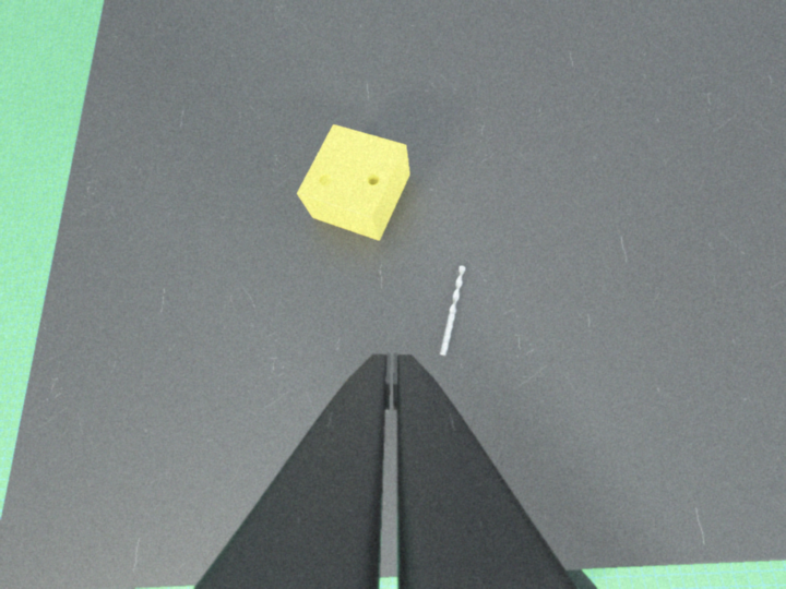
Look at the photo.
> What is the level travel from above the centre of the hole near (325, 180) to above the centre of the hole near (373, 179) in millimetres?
35 millimeters
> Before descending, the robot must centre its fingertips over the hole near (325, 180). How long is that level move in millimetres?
160 millimeters
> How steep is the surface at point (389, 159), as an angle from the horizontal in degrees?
0 degrees
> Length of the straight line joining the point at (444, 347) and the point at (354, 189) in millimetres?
130 millimeters
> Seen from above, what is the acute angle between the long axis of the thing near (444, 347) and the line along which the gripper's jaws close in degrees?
76 degrees
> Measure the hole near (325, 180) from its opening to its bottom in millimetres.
3 millimeters
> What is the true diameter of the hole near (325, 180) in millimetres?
10 millimeters
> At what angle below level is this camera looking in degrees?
72 degrees
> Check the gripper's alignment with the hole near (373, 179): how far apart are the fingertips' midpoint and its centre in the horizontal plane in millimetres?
147 millimeters
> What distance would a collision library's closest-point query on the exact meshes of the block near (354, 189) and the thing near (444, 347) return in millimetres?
67 millimeters
